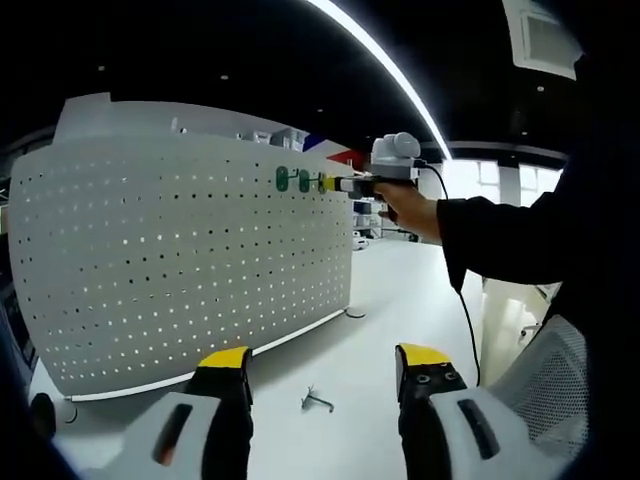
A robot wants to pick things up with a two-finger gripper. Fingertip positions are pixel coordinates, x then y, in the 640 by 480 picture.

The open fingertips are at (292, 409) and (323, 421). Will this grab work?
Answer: No

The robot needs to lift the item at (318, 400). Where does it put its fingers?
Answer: [[295, 402], [333, 400]]

